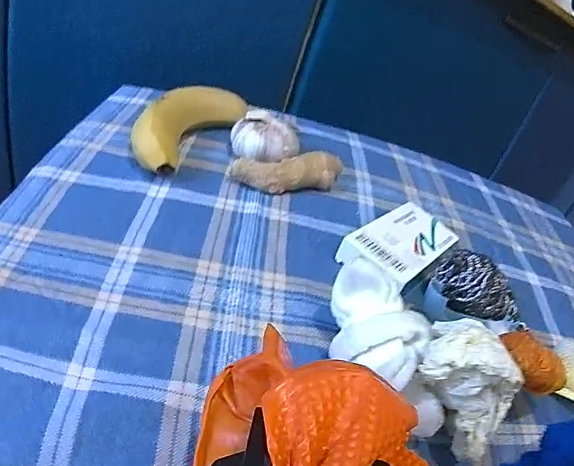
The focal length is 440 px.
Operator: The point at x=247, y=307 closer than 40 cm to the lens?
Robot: yes
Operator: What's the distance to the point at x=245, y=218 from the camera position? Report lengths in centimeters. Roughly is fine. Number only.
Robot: 29
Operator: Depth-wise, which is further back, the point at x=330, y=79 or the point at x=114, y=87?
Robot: point at x=330, y=79
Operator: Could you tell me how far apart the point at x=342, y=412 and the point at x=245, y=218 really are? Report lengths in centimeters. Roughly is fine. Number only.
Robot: 21
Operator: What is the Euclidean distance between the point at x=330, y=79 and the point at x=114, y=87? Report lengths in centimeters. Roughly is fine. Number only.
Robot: 29
